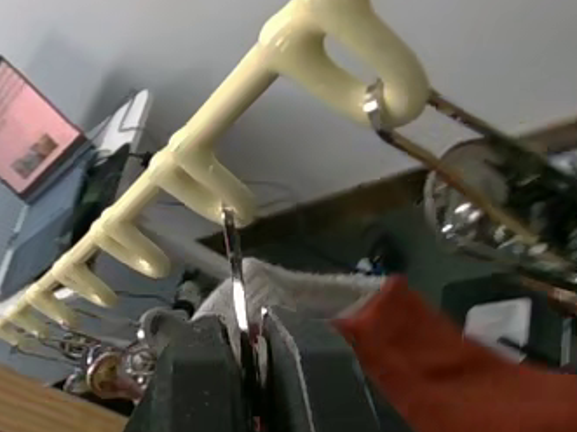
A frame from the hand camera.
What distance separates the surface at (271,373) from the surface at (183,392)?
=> 1.6 cm.
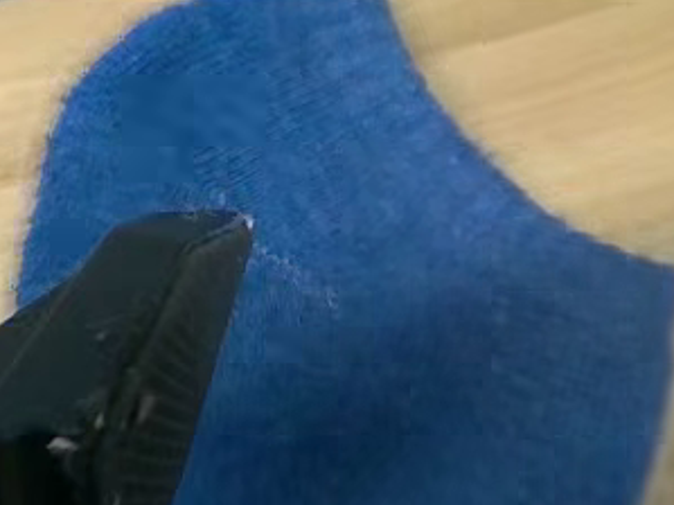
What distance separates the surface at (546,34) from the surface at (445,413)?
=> 8.4 cm.
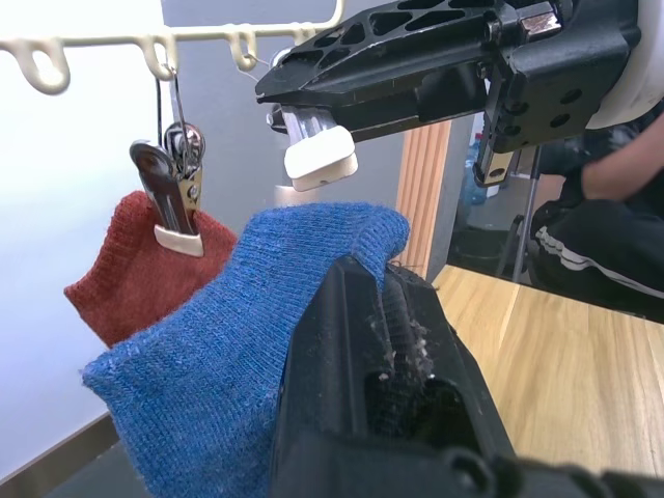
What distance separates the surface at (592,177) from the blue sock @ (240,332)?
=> 96.7 cm.
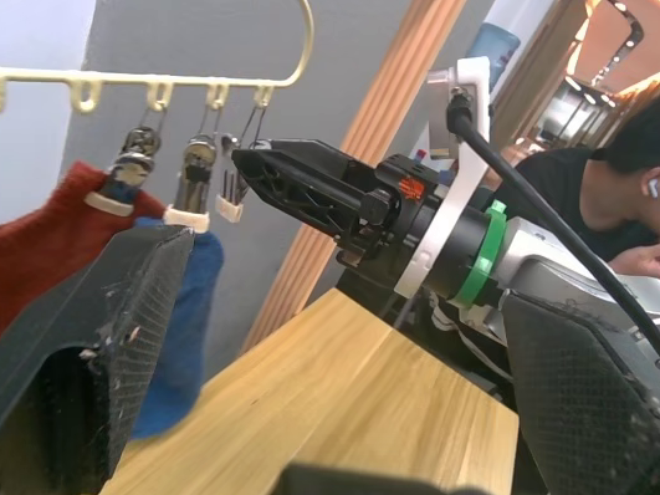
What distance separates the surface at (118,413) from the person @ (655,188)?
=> 96.5 cm.
